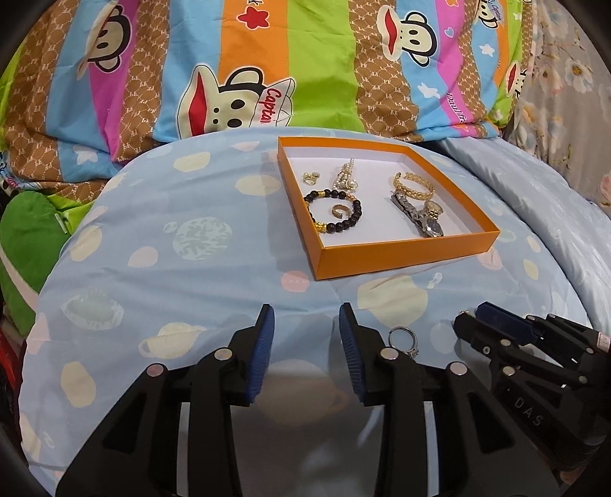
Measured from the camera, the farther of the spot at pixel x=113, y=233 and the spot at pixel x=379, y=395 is the spot at pixel x=113, y=233.
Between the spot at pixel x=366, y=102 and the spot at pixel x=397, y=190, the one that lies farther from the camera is the spot at pixel x=366, y=102.
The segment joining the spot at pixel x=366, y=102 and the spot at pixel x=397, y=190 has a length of 28 centimeters.
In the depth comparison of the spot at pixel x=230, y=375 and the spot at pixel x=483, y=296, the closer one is the spot at pixel x=230, y=375.
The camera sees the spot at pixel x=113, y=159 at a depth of 32 centimeters.
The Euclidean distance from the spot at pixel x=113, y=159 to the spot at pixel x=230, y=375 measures 48 centimeters.
